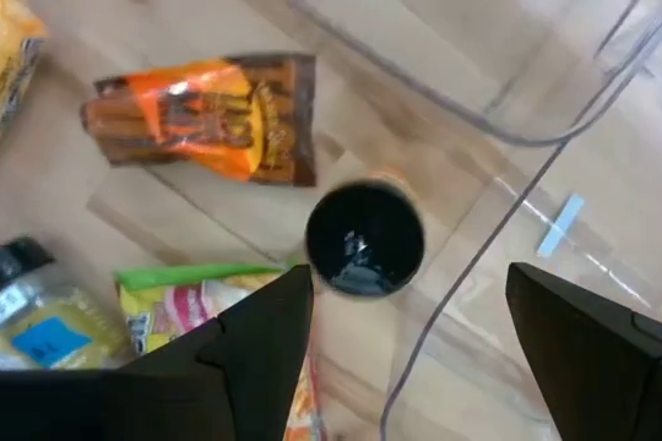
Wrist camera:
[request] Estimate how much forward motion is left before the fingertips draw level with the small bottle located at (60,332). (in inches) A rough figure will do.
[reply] around 4 inches
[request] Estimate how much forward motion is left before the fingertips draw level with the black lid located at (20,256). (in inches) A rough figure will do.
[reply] around 4 inches
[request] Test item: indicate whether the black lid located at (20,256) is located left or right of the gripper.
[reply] left
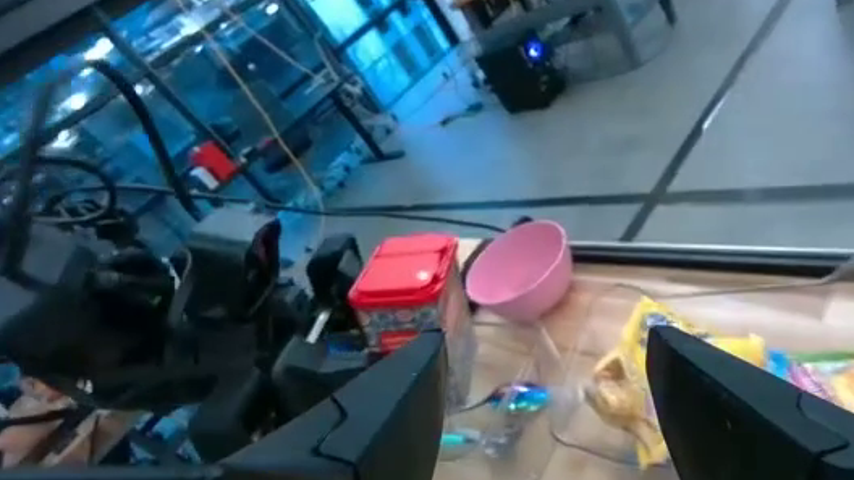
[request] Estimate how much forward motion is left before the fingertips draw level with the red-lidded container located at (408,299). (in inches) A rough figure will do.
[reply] around 6 inches
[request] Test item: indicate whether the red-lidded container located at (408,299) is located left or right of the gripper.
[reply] left
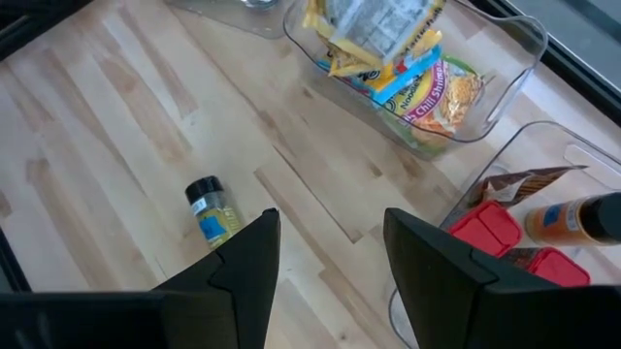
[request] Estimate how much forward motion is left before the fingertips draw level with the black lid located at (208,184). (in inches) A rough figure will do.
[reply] around 10 inches
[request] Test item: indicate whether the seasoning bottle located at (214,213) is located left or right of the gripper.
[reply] left
